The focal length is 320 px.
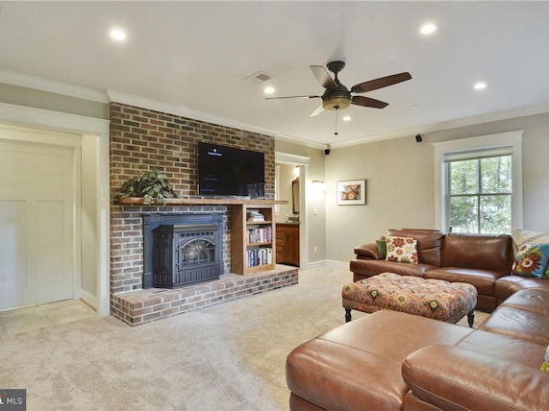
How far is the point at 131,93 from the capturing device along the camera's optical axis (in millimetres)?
3552

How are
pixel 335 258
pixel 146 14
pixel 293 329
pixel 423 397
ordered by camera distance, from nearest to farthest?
1. pixel 423 397
2. pixel 146 14
3. pixel 293 329
4. pixel 335 258

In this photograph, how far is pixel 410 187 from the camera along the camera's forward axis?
17.9ft

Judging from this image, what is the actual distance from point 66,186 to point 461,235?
5238 millimetres

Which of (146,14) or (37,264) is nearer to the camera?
(146,14)

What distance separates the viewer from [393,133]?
5.58 m

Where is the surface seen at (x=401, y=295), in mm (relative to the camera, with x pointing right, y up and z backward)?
(1045, -742, -2675)

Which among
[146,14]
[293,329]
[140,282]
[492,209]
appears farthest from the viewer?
[492,209]

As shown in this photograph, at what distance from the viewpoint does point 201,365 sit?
236cm

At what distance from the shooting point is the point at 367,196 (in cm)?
597

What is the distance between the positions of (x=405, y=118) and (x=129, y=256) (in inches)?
164

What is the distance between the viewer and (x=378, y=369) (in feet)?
4.50

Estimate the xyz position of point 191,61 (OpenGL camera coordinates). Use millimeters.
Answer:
(-730, 1265, -2810)

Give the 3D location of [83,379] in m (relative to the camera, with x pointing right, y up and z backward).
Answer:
(-1.31, -1.19, -2.16)

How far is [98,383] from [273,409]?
1.20 m

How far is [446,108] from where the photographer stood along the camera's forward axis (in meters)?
4.29

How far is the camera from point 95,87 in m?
3.35

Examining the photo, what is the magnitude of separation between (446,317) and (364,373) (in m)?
1.42

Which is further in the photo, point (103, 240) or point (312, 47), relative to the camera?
point (103, 240)

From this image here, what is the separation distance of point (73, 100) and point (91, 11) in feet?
5.24

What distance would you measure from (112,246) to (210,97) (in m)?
2.02

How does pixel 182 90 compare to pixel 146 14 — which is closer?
pixel 146 14

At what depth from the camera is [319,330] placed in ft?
9.99
